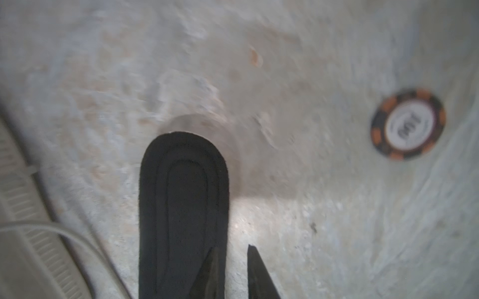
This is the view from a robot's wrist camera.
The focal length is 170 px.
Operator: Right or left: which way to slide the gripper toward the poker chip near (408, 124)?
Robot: Right, that's it.
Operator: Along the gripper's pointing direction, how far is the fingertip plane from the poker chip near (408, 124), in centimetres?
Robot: Approx. 4.2cm.
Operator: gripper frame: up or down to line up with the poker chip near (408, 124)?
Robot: Move up.
